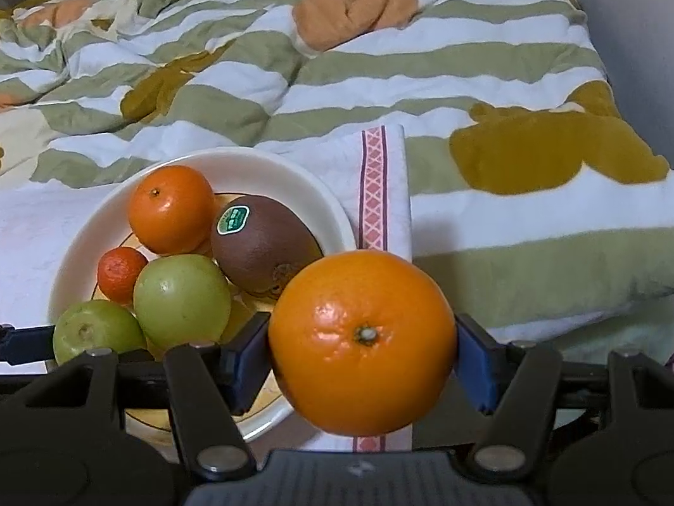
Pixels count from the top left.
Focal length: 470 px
Which way, left or right in the camera's view, would the big orange at [362, 330] move if kicked on the side turned toward the tiny orange fruit at [172, 207]?
Answer:
Right.
Seen from the camera, does reaching the tiny orange fruit at [172, 207] from its left put the hand between the big orange at [362, 330] and the tiny orange fruit at [172, 207]?
Answer:
No.
In a camera frame with z pointing forward, is the z-offset from the big orange at [362, 330] to the kiwi at [260, 245] negative or positive?
Answer:
Positive.
